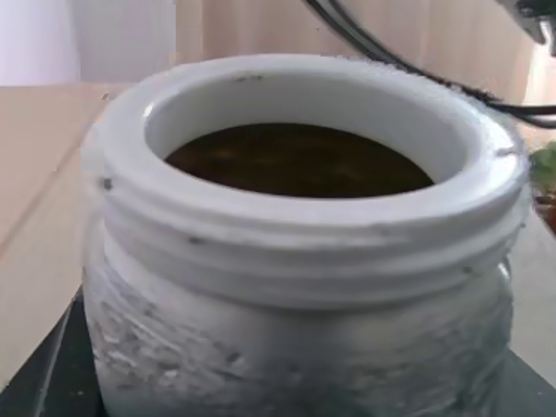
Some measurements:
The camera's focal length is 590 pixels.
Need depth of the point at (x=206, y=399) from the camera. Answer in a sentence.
The distance from the camera to the point at (x=206, y=399) comes out to 2.1 inches.

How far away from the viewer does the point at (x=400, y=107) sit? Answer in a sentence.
The point at (x=400, y=107) sits 2.6 inches from the camera.

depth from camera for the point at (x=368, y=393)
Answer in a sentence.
The camera is separated from the point at (x=368, y=393) by 2.2 inches.

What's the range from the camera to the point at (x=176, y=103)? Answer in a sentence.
In camera coordinates, the point at (x=176, y=103) has a depth of 2.5 inches.

